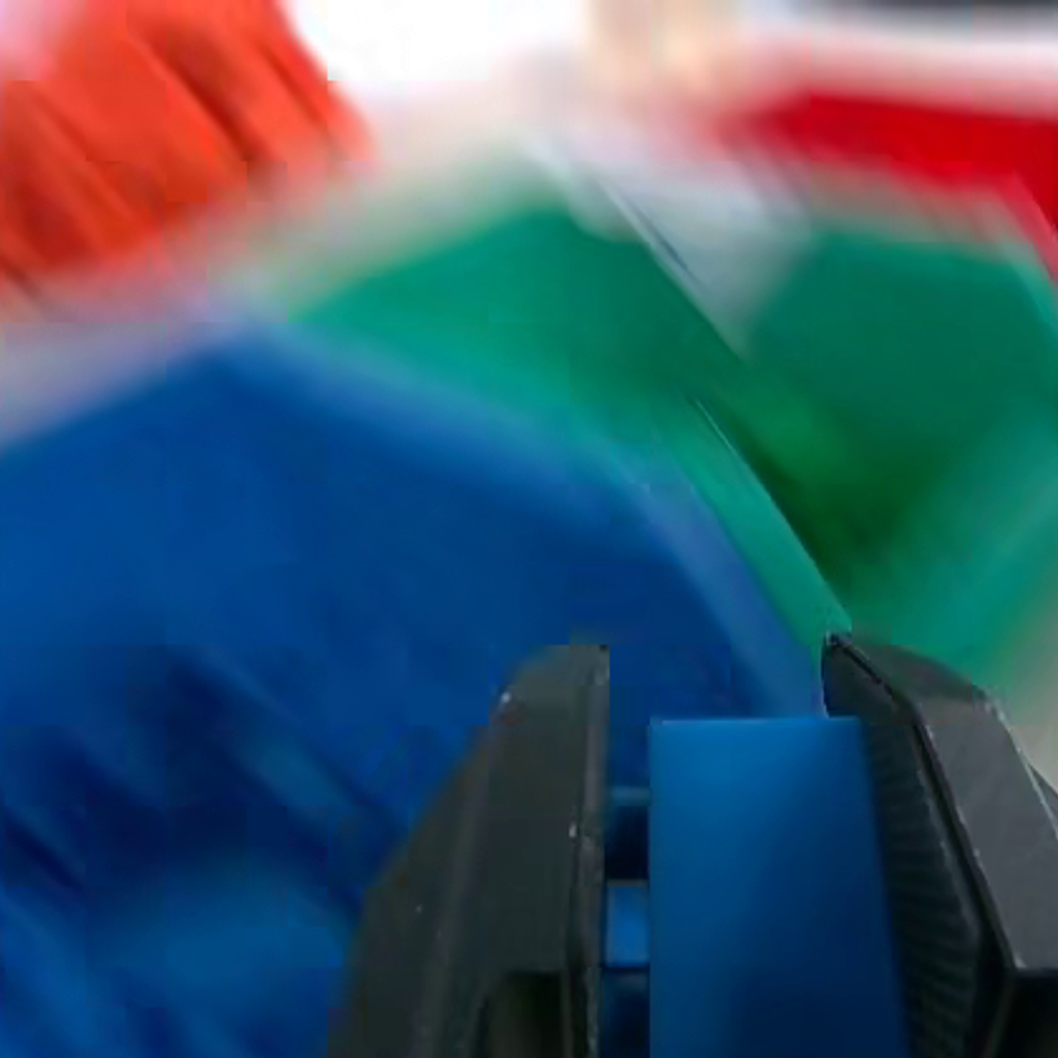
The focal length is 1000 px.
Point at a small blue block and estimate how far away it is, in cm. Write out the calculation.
Position in the image: (777, 1001)
Opposite edges: (651, 918), (885, 918)
Size in the image = 885 - 651 = 234 px
Real size ≈ 1.7 cm
Distance from the camera = focal length * real size / size in the image = 1000 * 1.7 / 234 = 7.3 cm
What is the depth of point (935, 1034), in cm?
6.3
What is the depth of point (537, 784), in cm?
7.1
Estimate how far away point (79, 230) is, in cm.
44.1
